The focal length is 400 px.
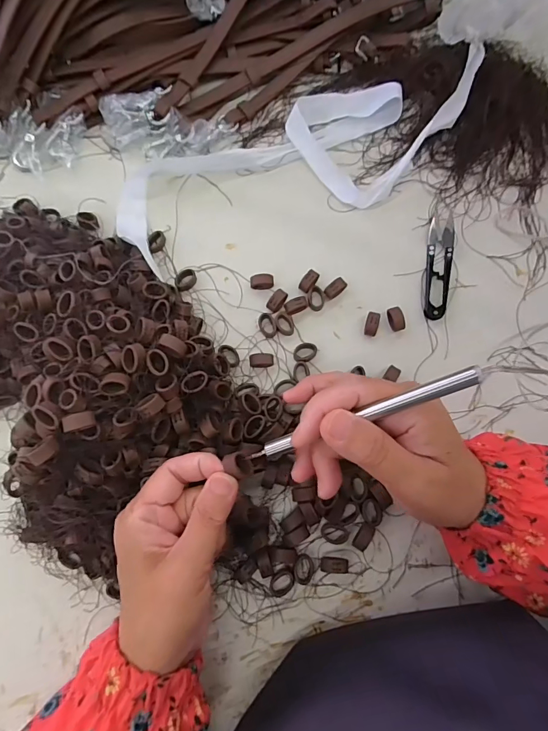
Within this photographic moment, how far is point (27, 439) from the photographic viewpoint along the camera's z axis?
0.283m

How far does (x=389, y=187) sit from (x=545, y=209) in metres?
0.141

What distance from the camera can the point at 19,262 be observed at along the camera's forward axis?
341 mm

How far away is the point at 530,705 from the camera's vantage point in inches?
7.32

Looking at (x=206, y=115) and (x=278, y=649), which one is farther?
(x=206, y=115)

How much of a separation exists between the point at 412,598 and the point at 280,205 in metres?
0.354

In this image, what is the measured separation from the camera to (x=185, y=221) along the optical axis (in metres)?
0.384

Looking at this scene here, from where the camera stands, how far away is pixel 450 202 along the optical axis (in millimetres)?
377

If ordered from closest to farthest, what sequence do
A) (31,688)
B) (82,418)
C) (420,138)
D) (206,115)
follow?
(82,418), (31,688), (420,138), (206,115)

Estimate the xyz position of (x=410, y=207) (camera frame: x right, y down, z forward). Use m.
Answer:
(0.129, -0.149, 0.380)

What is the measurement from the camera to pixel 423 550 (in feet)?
1.025

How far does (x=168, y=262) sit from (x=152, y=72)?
0.195m

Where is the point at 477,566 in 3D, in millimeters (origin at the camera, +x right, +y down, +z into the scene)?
(128, 126, 252)

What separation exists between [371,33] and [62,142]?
12.85 inches

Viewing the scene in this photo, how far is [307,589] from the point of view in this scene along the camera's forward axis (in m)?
0.307

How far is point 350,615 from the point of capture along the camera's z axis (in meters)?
0.303

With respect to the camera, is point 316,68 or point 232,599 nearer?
point 232,599

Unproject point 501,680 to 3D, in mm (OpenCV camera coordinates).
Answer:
(113, 156, 198)

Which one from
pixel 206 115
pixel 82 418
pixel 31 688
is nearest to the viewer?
pixel 82 418

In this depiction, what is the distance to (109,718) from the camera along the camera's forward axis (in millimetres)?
215

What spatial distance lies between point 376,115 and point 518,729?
0.455 meters

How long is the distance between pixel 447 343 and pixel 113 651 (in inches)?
12.81

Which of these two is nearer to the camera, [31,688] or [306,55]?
[31,688]
